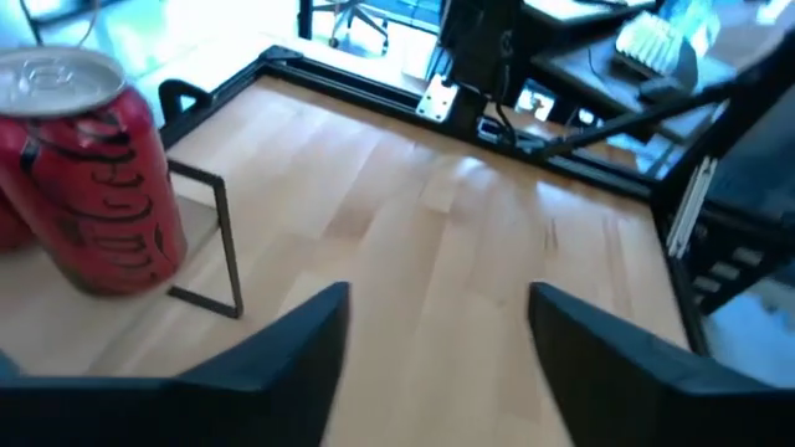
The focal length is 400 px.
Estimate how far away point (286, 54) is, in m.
0.748
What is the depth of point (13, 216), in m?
0.215
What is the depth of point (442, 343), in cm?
42.7
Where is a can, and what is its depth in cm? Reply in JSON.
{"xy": [83, 167], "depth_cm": 16.3}
